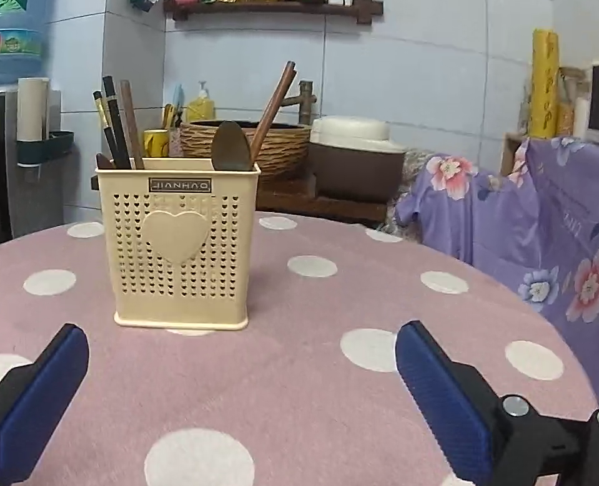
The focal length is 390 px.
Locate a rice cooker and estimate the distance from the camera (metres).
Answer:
(358, 161), 0.830 metres

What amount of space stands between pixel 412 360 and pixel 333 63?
127.5 centimetres

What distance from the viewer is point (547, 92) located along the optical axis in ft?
3.11

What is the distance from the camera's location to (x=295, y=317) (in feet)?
1.30

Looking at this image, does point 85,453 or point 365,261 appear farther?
point 365,261

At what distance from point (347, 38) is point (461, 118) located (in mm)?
483

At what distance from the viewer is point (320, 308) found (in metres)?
0.42

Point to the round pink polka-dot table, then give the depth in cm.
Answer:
(217, 412), 25.8 cm

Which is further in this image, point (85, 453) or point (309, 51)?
point (309, 51)

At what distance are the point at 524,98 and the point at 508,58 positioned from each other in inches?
6.14

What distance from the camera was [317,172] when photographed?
896 millimetres

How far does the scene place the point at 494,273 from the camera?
0.82m

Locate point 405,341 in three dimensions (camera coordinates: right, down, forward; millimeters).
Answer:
(33, 30, 112)

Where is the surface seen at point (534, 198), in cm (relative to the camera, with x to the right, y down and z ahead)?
(66.2, -11.0, 92.0)

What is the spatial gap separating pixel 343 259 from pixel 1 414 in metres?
0.51

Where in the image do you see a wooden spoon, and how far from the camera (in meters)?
(232, 146), 0.332 meters

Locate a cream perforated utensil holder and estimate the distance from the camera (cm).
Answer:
(179, 243), 32.0 cm

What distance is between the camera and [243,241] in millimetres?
333

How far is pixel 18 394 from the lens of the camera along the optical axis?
63 millimetres

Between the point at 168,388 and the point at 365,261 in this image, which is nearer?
the point at 168,388

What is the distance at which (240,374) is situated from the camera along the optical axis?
0.30 meters
